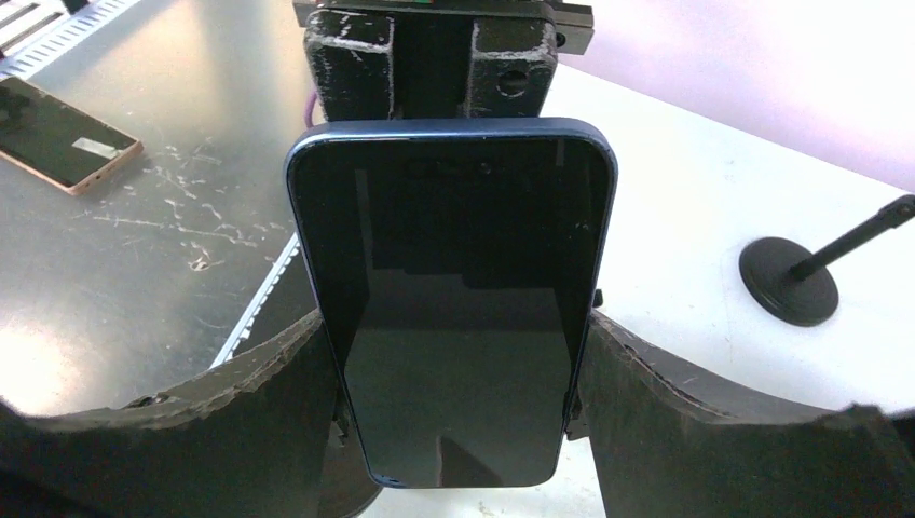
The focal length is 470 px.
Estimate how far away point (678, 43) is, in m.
0.655
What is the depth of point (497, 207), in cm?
10.2
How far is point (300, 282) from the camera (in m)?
0.422
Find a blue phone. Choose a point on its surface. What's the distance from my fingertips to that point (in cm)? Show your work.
Where the fingertips would meet: pixel (459, 315), depth ≈ 14.9 cm
Blue phone: pixel (452, 209), depth ≈ 10.2 cm
Ahead = object depth − fingertip depth = 10.2 − 14.9 = -4.7 cm
Right of the fingertips ≈ -0.1 cm
Down from the fingertips ≈ -2.9 cm
Straight-line distance = √(ahead² + right² + down²) = √((-4.7)² + (-0.1)² + (-2.9)²) = 5.5 cm
